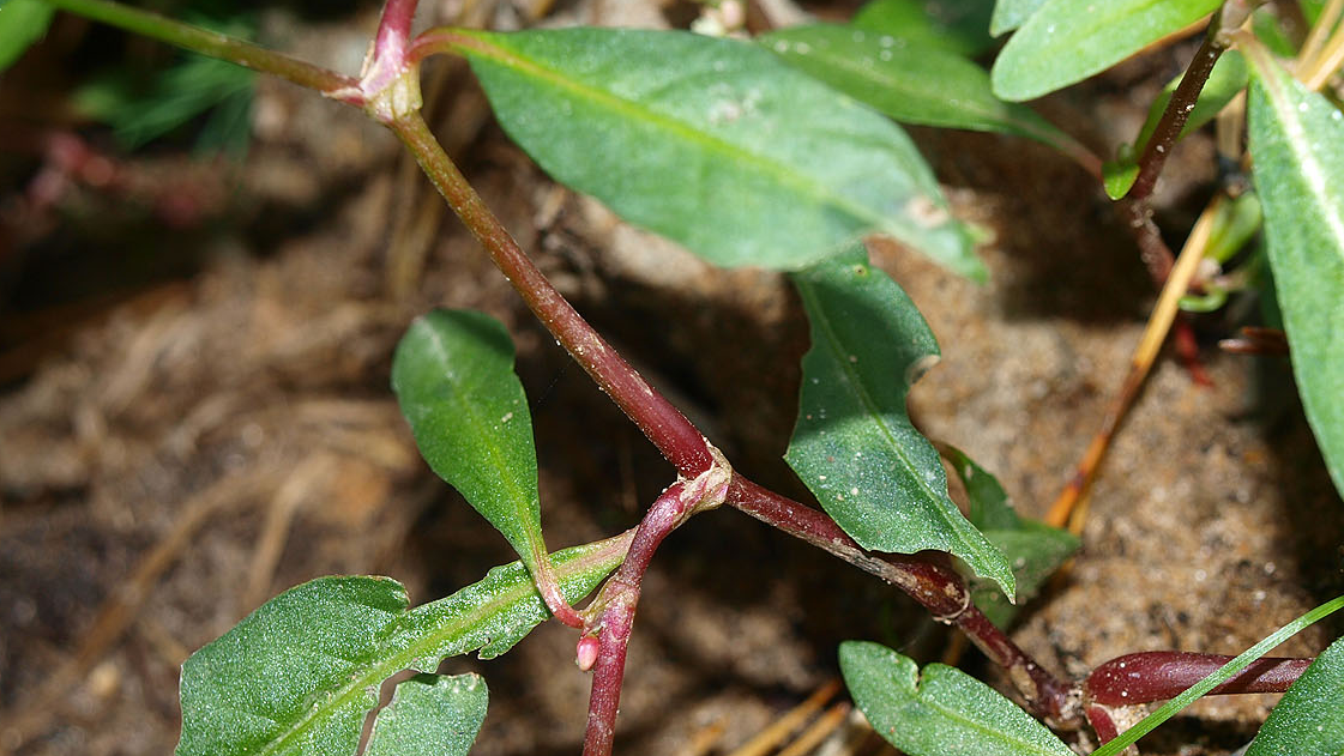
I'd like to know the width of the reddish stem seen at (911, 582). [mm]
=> About 3 millimeters.
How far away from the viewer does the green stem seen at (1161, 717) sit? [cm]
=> About 11.5 centimeters.
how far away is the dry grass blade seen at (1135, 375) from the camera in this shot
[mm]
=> About 152 millimeters.
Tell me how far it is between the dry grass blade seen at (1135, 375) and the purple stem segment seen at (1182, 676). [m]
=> About 0.038 meters.
